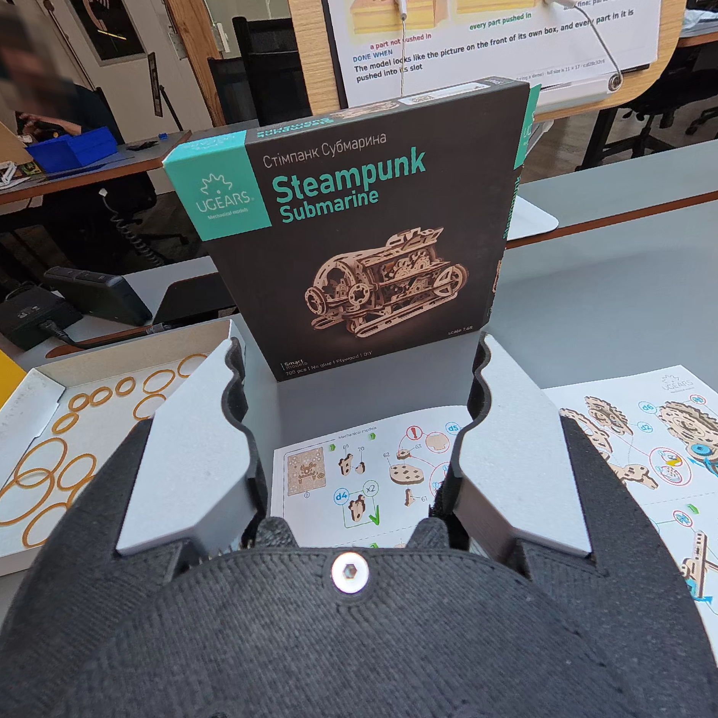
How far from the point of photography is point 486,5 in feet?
0.826

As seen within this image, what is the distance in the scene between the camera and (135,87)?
10.494 feet

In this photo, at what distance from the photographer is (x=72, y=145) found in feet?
4.319

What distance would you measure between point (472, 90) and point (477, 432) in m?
0.176

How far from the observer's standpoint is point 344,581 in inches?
2.06

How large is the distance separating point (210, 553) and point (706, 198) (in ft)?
2.018

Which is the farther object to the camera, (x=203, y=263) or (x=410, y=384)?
(x=203, y=263)

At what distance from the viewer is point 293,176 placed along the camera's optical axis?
0.530 ft

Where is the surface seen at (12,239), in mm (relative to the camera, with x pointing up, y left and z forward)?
(780, 2271, 2026)

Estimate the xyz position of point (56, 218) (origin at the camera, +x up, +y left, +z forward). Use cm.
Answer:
(61.8, 133.0, 136.1)

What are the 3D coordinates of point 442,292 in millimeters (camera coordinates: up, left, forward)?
(51, -65, 237)

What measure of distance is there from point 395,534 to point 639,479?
14.1 centimetres

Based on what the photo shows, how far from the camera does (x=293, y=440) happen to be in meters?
0.228

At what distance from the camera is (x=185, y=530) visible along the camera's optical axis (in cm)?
6.0

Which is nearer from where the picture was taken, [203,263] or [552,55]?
[552,55]

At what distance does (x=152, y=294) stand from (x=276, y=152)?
0.356 m

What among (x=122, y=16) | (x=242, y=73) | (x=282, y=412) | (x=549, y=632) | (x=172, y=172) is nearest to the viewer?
(x=549, y=632)

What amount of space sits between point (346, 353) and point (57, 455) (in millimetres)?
247

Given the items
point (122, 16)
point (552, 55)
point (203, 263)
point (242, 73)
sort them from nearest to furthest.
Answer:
point (552, 55)
point (203, 263)
point (242, 73)
point (122, 16)

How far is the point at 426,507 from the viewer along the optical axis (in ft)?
0.570

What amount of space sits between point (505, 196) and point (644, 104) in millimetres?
2933

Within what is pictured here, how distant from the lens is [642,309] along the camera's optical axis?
26.9 centimetres

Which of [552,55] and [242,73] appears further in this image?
[242,73]
